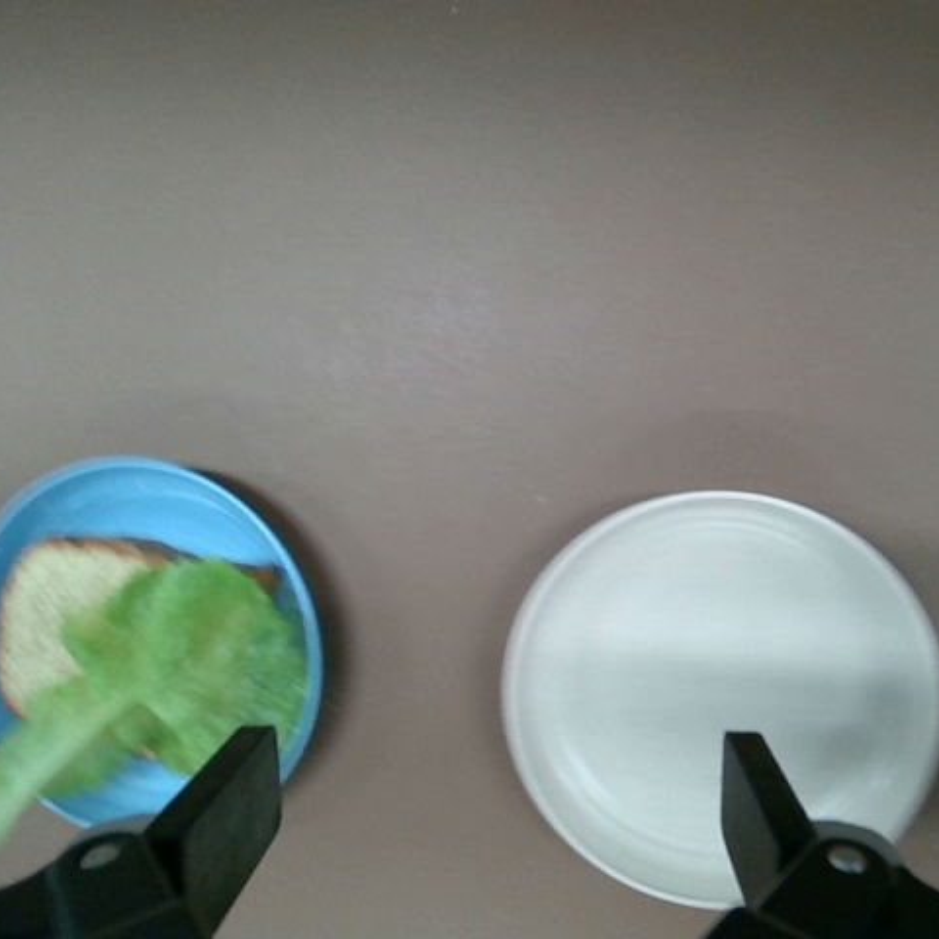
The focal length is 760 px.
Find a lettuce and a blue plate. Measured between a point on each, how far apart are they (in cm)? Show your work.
Lettuce: pixel (190, 656), depth ≈ 36.0 cm
Blue plate: pixel (112, 497), depth ≈ 38.8 cm
Offset across the image ≈ 9.3 cm
Depth offset = 38.8 - 36.0 = 2.8 cm
Straight-line distance = √(offset across the image² + depth offset²) = √(9.3² + 2.8²) = 9.7 cm
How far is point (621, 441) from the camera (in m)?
0.373
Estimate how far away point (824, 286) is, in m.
0.357
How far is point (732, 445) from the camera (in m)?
0.366
